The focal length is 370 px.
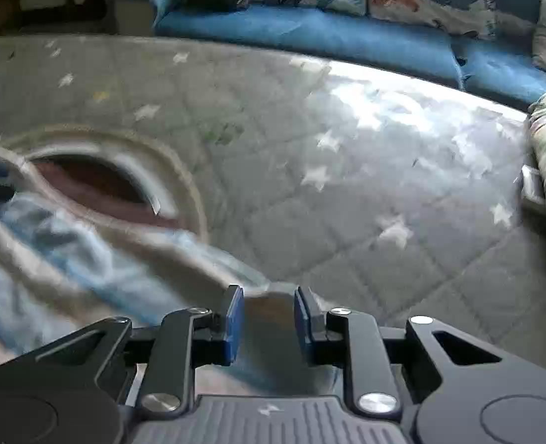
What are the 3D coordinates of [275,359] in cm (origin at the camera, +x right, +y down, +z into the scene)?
(0.1, 6.5, 16.7)

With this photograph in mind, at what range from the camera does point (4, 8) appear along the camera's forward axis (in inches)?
82.54

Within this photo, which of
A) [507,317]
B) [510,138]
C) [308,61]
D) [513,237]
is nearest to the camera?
[507,317]

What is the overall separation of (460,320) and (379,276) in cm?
6.2

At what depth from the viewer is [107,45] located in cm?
43.7

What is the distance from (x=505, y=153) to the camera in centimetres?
31.0

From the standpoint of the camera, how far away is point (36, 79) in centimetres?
39.0

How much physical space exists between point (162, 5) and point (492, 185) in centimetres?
132.3

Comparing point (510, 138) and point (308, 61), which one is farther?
point (308, 61)

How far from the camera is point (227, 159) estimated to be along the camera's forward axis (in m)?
0.293

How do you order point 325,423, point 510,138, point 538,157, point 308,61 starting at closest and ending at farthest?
point 325,423 < point 538,157 < point 510,138 < point 308,61

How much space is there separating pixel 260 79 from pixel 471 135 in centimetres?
22.5

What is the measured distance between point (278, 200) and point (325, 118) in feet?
0.365

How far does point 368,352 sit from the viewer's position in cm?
7.8

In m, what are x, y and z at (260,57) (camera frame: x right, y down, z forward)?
(-0.014, -0.191, 0.400)

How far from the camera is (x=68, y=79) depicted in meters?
0.382

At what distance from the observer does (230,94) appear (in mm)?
351

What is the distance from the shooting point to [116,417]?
0.050 meters

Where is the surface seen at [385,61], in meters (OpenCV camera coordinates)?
(0.371, -0.519, 1.091)

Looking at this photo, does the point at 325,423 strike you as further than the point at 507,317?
No

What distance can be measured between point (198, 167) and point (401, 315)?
185 millimetres

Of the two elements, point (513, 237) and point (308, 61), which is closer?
point (513, 237)

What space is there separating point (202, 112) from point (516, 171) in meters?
0.305
